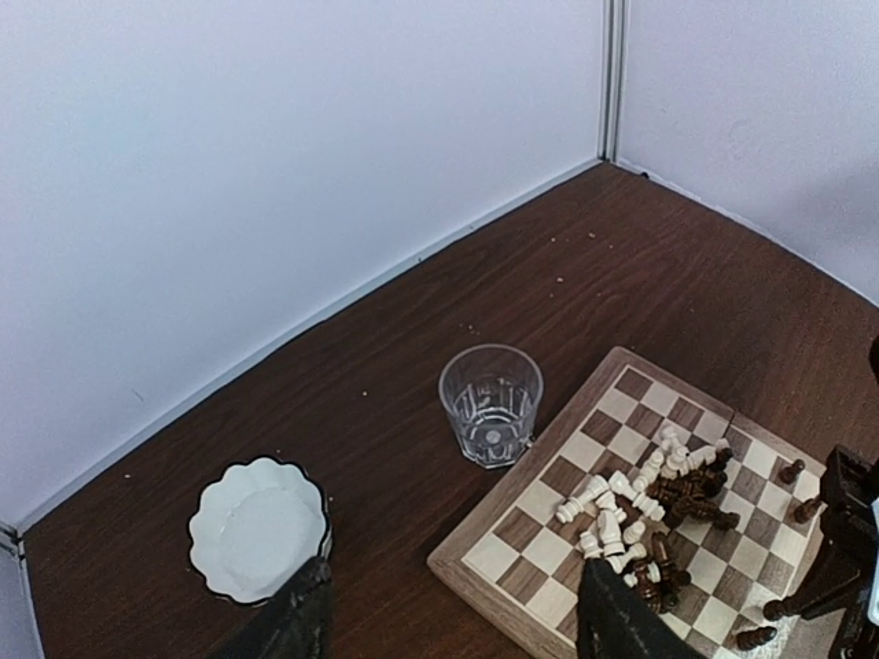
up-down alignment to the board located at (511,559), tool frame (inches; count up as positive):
-8.1
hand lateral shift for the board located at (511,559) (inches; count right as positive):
+1.7
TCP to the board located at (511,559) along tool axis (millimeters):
172
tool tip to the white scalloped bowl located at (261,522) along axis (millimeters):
218
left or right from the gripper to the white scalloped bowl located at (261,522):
left
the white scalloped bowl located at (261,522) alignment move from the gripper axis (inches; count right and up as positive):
[-7.2, -8.9]
